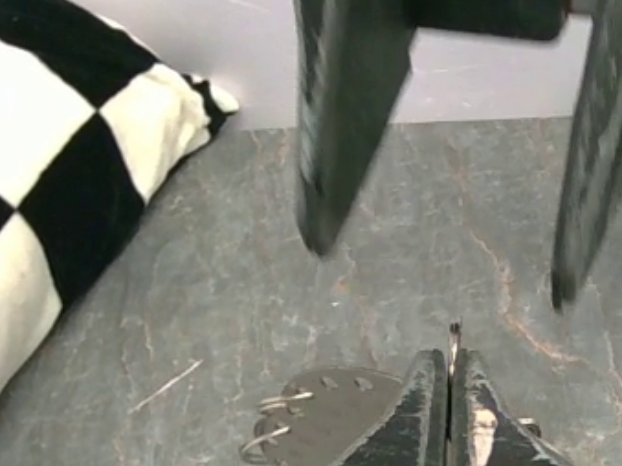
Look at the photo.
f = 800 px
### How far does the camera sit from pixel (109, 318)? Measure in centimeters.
76.1 cm, roughly.

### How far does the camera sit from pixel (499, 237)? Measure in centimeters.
Approximately 71.6 cm.

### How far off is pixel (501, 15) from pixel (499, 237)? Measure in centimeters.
Roughly 53.6 cm in a straight line.

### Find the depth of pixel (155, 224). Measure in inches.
33.7 in or so.

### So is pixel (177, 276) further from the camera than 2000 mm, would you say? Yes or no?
No

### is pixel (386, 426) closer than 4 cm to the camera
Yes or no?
No

